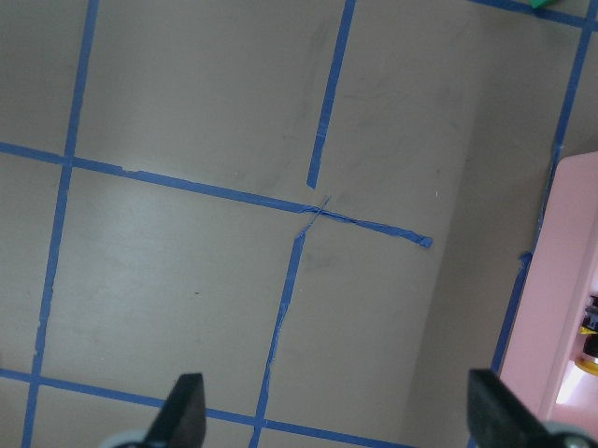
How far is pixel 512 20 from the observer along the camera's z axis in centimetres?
42.5

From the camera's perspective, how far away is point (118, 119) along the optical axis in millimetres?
429

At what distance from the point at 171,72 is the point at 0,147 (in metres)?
0.188

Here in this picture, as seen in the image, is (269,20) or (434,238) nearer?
(269,20)

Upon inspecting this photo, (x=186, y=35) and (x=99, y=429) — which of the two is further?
(x=99, y=429)

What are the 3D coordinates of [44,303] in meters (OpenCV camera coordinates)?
(-0.266, 0.081, 0.450)

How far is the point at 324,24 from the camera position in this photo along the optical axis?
16.63 inches

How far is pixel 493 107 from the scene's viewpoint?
43.5 centimetres

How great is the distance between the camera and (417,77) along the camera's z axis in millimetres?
430

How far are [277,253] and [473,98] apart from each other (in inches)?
9.91

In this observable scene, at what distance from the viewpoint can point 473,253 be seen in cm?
45.3

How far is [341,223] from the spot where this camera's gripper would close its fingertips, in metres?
0.294

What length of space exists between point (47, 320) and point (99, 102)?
233 mm

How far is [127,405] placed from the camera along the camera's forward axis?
0.465 m

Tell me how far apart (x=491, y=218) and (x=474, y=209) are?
0.021 meters

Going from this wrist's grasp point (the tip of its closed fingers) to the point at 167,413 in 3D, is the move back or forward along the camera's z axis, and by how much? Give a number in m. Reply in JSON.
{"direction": "back", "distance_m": 0.042}

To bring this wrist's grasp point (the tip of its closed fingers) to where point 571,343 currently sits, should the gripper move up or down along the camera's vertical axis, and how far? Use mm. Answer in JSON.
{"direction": "down", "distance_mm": 43}

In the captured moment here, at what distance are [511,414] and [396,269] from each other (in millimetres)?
341

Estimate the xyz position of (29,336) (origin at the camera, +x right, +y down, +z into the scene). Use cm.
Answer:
(-28.4, 11.7, 45.4)

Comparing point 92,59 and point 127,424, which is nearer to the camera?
point 92,59

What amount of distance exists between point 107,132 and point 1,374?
0.930 feet

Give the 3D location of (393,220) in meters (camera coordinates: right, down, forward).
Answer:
(0.097, -0.005, 0.447)

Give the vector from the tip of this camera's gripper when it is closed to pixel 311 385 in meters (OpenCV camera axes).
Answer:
(0.000, 0.115, 0.306)

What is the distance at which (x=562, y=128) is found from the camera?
0.438 metres

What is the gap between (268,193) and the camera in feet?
1.448
